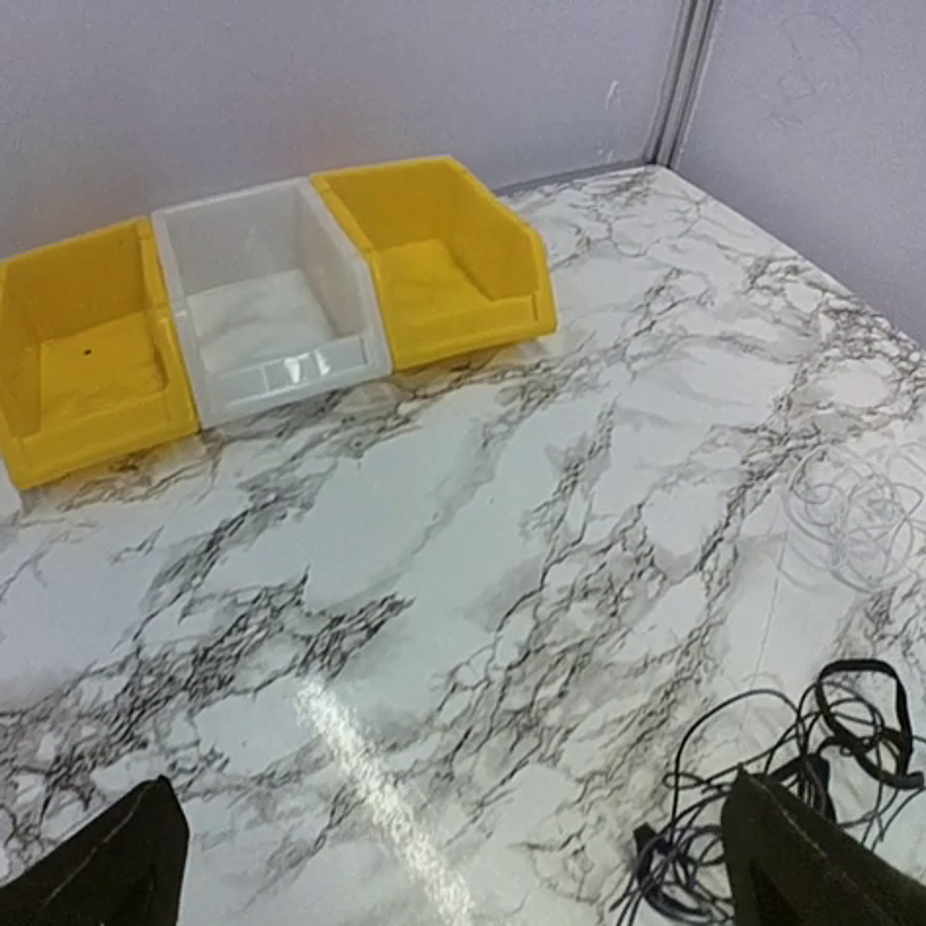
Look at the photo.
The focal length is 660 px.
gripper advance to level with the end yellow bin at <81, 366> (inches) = 14.0
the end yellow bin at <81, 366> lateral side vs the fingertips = left
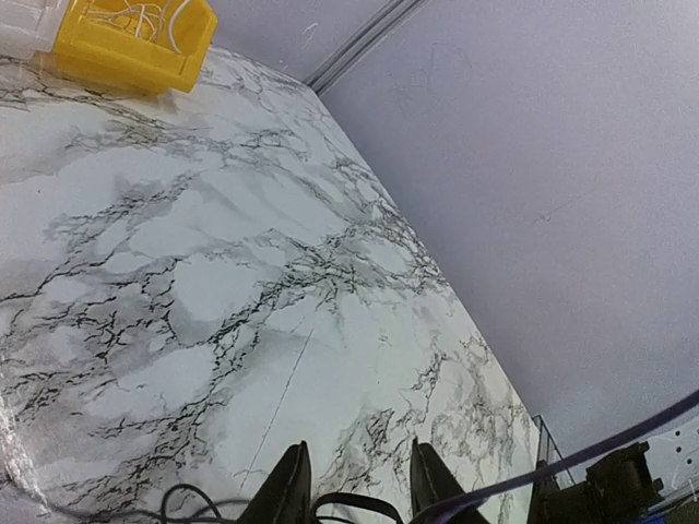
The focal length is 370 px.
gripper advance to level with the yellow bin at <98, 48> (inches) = 6.2
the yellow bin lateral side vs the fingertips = left
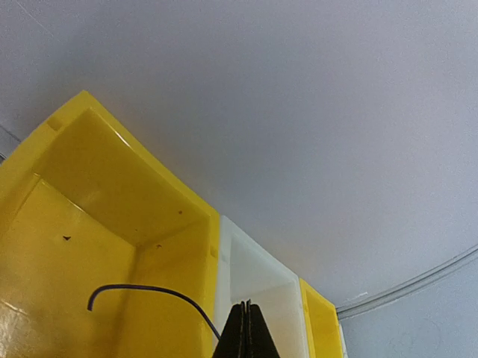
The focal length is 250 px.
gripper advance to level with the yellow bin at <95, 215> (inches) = 2.7
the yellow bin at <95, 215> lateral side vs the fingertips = left
